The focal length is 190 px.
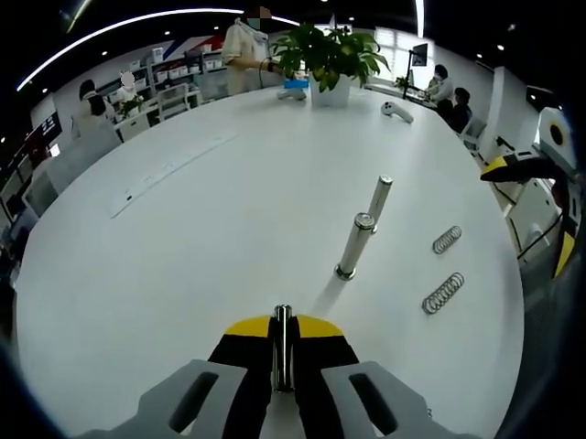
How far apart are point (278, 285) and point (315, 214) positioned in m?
0.09

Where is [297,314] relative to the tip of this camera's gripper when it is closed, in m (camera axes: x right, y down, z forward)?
(0.002, 0.002, 0.010)

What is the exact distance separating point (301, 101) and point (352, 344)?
0.77 meters

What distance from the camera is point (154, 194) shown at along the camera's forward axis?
236mm

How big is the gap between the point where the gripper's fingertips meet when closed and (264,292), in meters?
0.03

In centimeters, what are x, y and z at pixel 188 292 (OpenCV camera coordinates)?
(-8.2, 5.3, 13.7)

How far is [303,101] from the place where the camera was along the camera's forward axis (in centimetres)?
64.3

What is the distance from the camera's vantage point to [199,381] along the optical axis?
1.79 inches

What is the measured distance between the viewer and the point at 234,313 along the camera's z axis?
0.13 m

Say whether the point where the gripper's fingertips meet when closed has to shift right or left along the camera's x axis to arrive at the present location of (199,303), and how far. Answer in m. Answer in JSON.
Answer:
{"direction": "left", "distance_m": 0.073}

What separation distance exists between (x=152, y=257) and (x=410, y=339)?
0.24 meters

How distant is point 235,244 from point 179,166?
22.1 cm

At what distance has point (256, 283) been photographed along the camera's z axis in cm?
14.4

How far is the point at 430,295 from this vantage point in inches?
4.64

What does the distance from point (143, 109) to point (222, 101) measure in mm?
2884

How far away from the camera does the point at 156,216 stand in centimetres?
20.2

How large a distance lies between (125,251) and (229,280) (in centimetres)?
14.1

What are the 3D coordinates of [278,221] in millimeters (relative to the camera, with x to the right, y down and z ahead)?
(-10, -6, 188)

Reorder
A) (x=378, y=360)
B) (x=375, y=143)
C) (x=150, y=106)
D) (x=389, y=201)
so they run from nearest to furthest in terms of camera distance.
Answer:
1. (x=378, y=360)
2. (x=389, y=201)
3. (x=375, y=143)
4. (x=150, y=106)

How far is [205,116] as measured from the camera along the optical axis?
1.839 ft

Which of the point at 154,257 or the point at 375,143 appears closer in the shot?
the point at 154,257

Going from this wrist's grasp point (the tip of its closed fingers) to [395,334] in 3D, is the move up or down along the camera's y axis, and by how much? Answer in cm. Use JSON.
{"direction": "down", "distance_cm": 1.8}

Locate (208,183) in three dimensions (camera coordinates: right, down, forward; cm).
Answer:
(-10.9, -6.0, 24.3)

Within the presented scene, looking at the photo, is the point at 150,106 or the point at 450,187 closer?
the point at 450,187

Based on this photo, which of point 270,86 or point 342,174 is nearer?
point 342,174

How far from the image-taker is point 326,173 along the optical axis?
248mm

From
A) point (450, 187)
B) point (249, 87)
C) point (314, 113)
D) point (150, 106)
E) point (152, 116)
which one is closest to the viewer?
point (450, 187)
